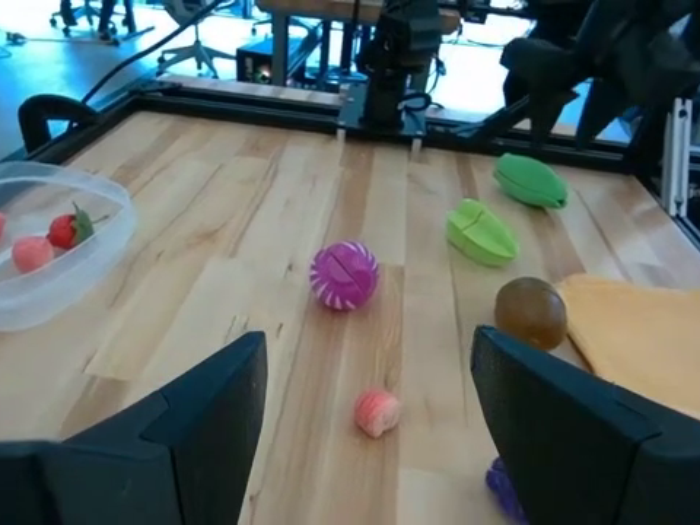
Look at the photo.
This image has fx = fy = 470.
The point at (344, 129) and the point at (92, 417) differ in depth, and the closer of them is the point at (92, 417).
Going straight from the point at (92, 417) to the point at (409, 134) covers 52.7 cm.
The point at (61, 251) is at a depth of 38.2 cm.
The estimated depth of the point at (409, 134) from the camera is 66.2 cm.
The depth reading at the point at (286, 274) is 41.5 cm.
